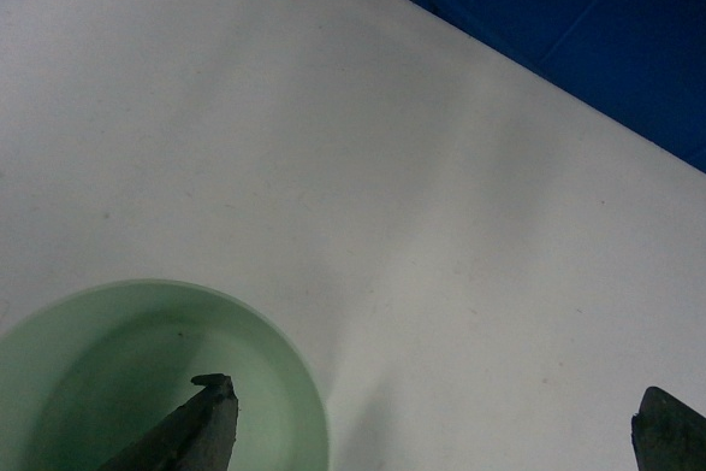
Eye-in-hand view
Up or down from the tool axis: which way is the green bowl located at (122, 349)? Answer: down
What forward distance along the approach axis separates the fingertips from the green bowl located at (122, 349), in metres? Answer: 0.07 m
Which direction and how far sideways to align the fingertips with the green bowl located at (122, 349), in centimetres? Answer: left: 12 cm
